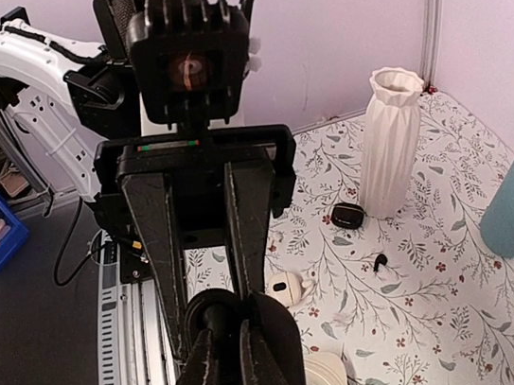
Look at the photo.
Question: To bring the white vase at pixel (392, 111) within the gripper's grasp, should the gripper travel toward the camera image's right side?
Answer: Yes

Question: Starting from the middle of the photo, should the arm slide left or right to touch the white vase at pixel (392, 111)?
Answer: Right

